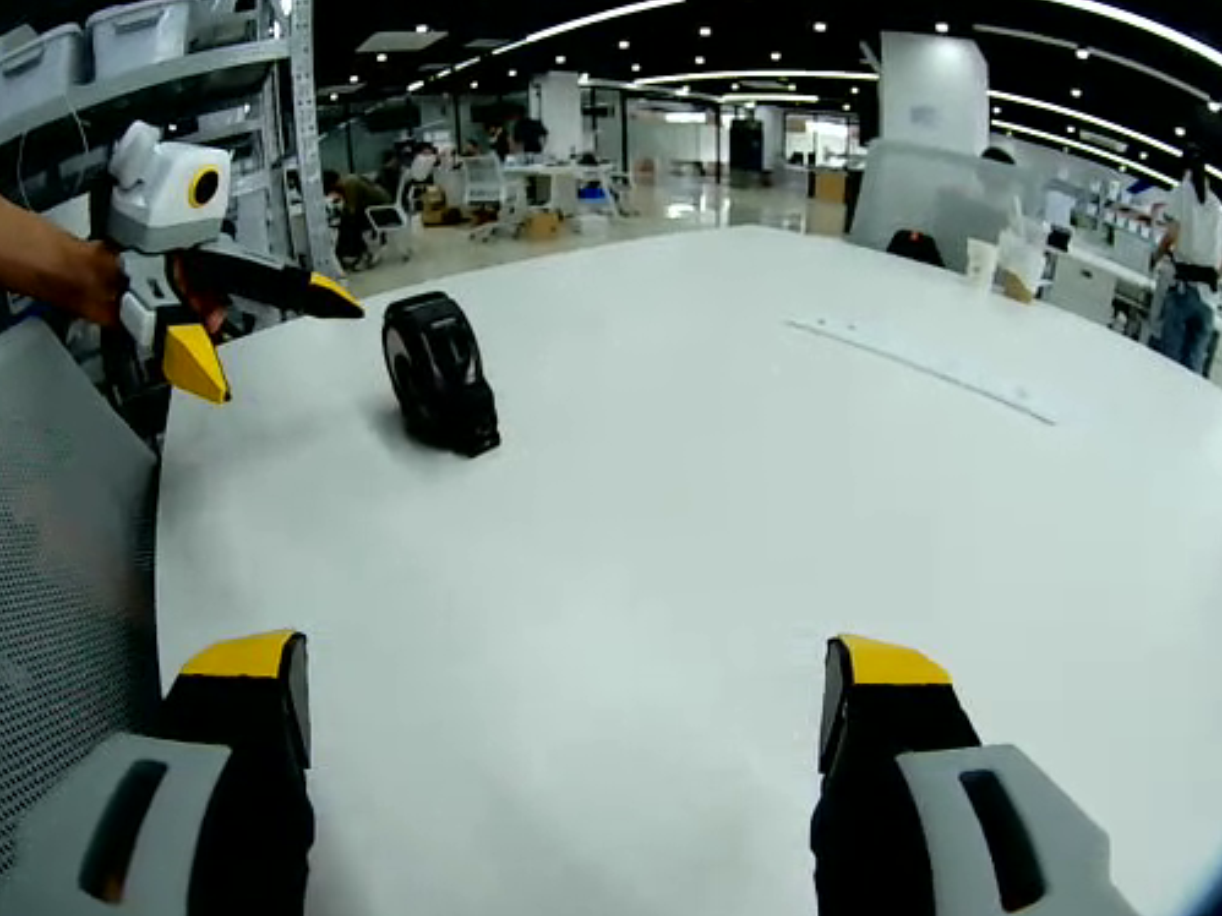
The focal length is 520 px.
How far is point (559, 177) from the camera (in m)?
4.650
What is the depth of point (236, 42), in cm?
150.8
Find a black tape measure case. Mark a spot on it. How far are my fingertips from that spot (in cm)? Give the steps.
Where the fingertips would meet: pixel (584, 624), depth ≈ 12.5 cm
Black tape measure case: pixel (444, 393), depth ≈ 30.2 cm
Ahead = object depth - fingertip depth = 30.2 - 12.5 = 17.7 cm
Right of the fingertips ≈ -7.8 cm
Down from the fingertips ≈ -5.8 cm
Straight-line distance = √(ahead² + right² + down²) = √(17.7² + (-7.8)² + (-5.8)²) = 20.2 cm
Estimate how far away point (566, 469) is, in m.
0.288
